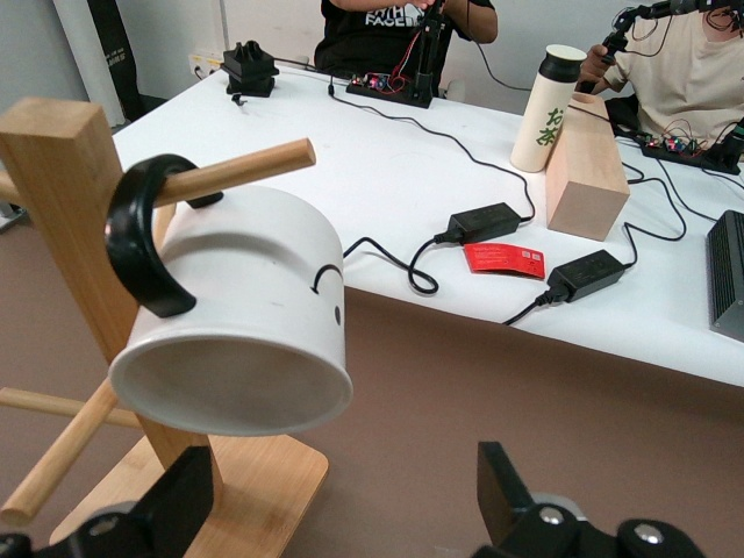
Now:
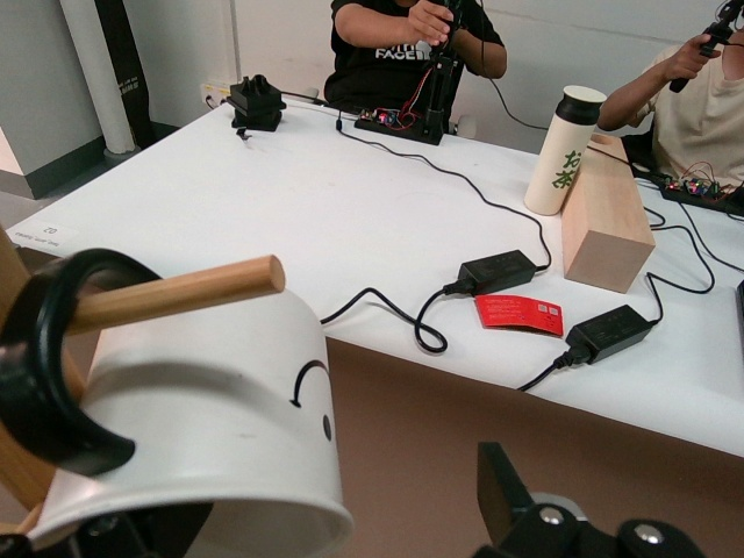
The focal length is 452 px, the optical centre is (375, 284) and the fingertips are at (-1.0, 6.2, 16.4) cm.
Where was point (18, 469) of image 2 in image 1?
[108, 322]
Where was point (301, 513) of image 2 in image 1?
[316, 368]
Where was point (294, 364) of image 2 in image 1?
[315, 256]
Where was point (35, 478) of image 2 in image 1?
[119, 330]
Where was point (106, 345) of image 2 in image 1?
[177, 224]
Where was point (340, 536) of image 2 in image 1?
[343, 396]
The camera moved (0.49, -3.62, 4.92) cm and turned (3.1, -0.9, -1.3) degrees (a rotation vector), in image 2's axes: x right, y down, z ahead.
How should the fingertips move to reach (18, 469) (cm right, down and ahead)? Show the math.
In image 1: (108, 322)
Lens distortion: small
Without the rotation = (108, 322) rotated by (-3.1, 0.9, 1.3) degrees = (115, 340)
Shift in y = 340 - 469 = -129 px
Pixels from centre = 340 - 284 = 56 px
Depth = (focal length * move down - pixels from centre * move ahead) / shift = (452 * (-3.62) - 56 * 4.92) / (-129) = (-1636.24 - 275.52) / (-129) = -1911.76 / (-129) = 14.8 cm
Right of the camera: about -11.8 cm
Down from the camera: about 6.2 cm
Offset = (right, down, depth) - fingertips = (-11.8, 6.2, 14.8) - (-1.0, 6.2, 16.4) = (-10.8, 0.0, -1.6) cm
Between the fingers? no
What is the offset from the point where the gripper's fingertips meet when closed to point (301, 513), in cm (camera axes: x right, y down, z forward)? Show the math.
In image 1: (316, 368)
Lens distortion: small
Without the rotation = (316, 368) rotated by (-3.1, 0.9, 1.3) degrees = (320, 392)
Shift in y = 392 - 513 = -121 px
Pixels from centre = 392 - 284 = 108 px
Depth = (focal length * move down - pixels from centre * move ahead) / shift = (452 * (-3.62) - 108 * 4.92) / (-121) = (-1636.24 - 531.36) / (-121) = -2167.6 / (-121) = 17.9 cm
Right of the camera = (x - centre x) * depth / focal length = (301 - 375) * 17.9 / 452 = -2.9 cm
Down from the camera = (y - centre y) * depth / focal length = (513 - 284) * 17.9 / 452 = 9.1 cm
Offset = (right, down, depth) - fingertips = (-2.9, 9.1, 17.9) - (-1.0, 6.2, 16.4) = (-1.9, 2.9, 1.5) cm
Between the fingers? no
